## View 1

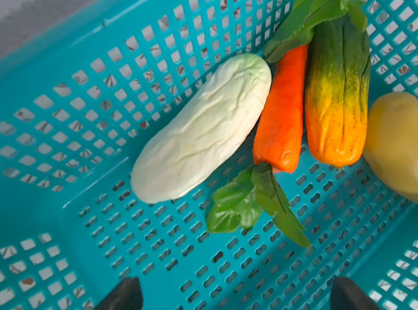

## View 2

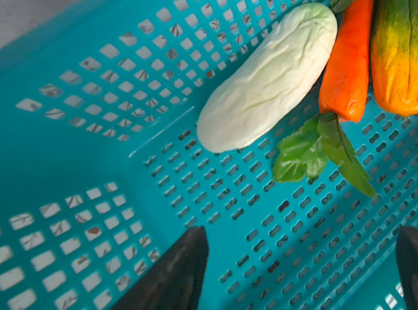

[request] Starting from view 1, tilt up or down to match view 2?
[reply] down
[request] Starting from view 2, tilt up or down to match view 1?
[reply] up
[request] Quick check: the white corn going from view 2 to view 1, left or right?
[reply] left
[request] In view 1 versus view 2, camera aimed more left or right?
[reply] right
